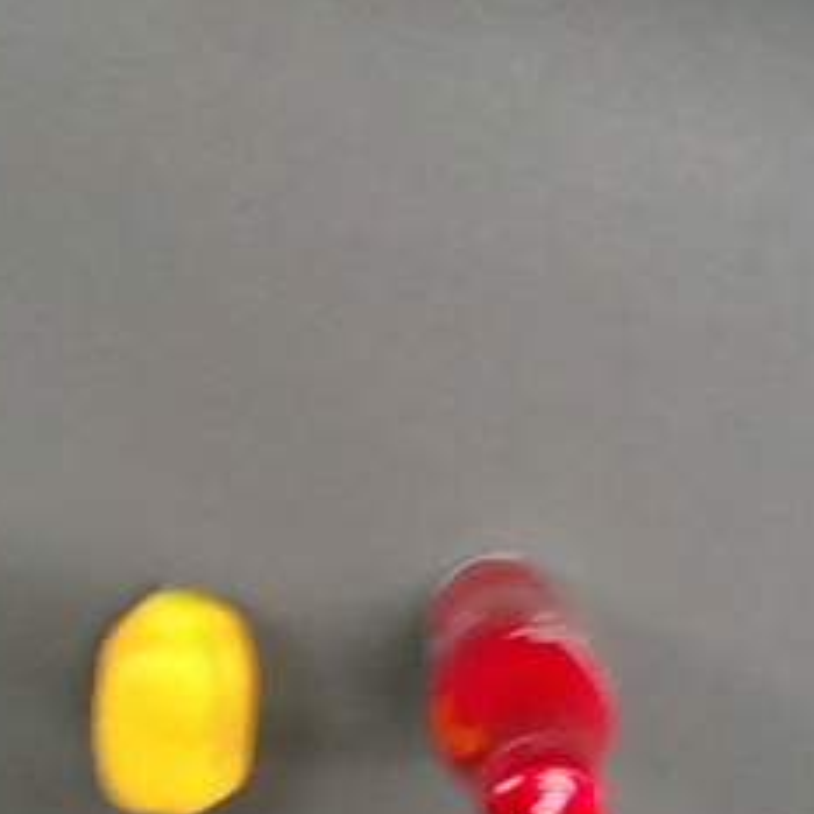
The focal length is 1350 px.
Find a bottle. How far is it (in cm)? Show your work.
Location: (518, 682)
Opposite edges: (446, 758), (599, 668)
Apparent size = sqrt((599 - 446)^2 + (758 - 668)^2) = 178 px
Actual size ≈ 4.7 cm
Distance = focal length * actual size / apparent size = 1350 * 4.7 / 178 = 35.6 cm
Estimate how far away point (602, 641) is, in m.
0.485
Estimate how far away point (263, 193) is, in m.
0.458
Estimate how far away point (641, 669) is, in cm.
48.7
